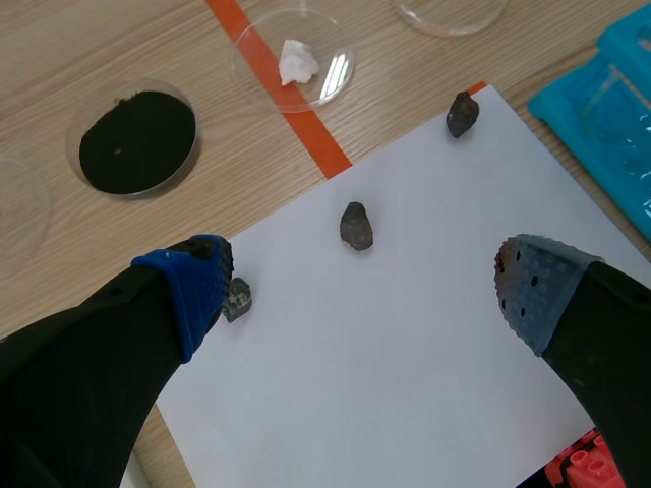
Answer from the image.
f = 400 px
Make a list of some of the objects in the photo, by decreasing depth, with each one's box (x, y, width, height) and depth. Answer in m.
petri dish: [231, 7, 124, 106]; 0.293 m
white rock: [279, 40, 39, 46]; 0.274 m
dark green powder: [79, 92, 117, 103]; 0.273 m
petri dish: [66, 78, 134, 120]; 0.273 m
petri dish: [0, 157, 50, 126]; 0.267 m
dark brown rock: [447, 92, 32, 46]; 0.256 m
dark brown rock: [340, 201, 33, 50]; 0.239 m
white paper sheet: [158, 87, 493, 401]; 0.237 m
dark brown rock: [222, 278, 30, 44]; 0.226 m
red plastic part: [545, 429, 80, 59]; 0.213 m

